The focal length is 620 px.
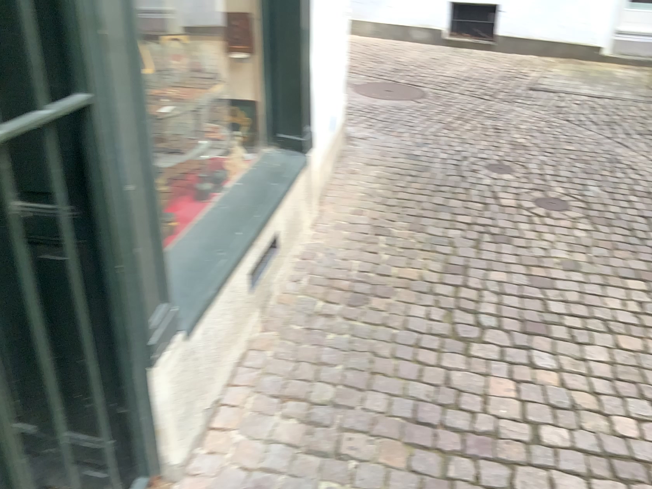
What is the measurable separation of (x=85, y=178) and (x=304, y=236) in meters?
1.80

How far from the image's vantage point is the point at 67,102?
1.19 meters

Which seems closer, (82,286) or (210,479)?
(82,286)

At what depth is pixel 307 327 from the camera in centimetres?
246

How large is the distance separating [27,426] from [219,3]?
6.40ft

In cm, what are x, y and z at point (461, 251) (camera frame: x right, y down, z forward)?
(68, 3, 310)

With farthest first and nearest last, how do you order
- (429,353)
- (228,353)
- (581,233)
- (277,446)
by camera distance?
(581,233), (429,353), (228,353), (277,446)

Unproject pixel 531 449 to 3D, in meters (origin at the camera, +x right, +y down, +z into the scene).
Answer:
(0.64, 0.63, 1.92)

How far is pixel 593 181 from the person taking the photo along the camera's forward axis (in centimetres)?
410

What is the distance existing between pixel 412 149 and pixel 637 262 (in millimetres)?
1852

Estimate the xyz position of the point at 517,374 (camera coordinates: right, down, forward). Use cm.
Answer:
(69, 47, 225)

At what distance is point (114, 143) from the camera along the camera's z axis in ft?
4.37

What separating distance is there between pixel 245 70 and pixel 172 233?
106cm

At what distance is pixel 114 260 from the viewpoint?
1426mm

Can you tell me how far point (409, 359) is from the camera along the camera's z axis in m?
2.30

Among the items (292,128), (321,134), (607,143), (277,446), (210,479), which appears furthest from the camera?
(607,143)

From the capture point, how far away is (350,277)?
282 cm

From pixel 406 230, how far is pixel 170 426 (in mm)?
1881

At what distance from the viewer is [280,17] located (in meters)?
2.83

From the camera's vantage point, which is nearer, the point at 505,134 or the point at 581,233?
the point at 581,233

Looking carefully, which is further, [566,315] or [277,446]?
[566,315]

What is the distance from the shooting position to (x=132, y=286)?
146cm

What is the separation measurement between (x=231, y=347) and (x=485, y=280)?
1.28 m
